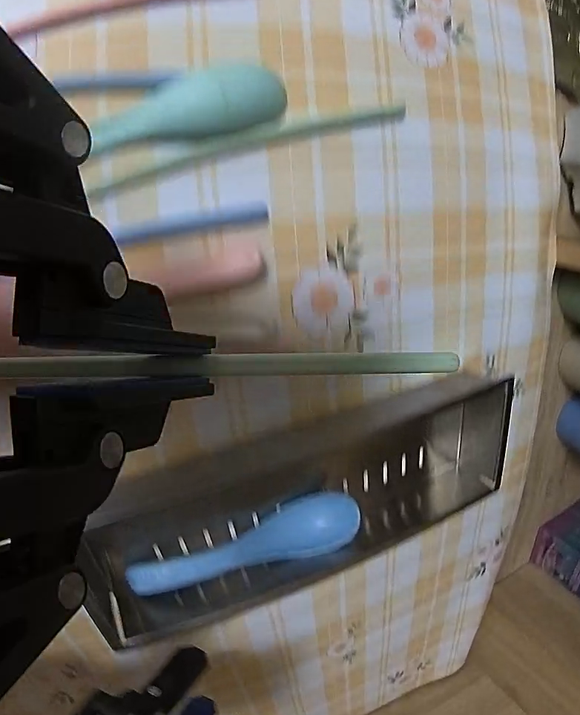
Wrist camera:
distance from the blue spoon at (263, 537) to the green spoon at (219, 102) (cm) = 23.3
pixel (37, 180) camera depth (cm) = 7.0
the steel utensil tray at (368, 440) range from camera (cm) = 23.1
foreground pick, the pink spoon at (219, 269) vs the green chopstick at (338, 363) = green chopstick
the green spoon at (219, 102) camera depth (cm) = 17.4
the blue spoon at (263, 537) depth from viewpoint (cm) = 25.8
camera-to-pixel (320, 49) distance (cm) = 19.8
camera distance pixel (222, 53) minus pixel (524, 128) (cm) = -8.5
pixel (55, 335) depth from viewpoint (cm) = 7.2
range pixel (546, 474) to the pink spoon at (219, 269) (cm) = 44.1
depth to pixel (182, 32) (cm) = 17.0
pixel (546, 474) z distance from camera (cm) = 45.3
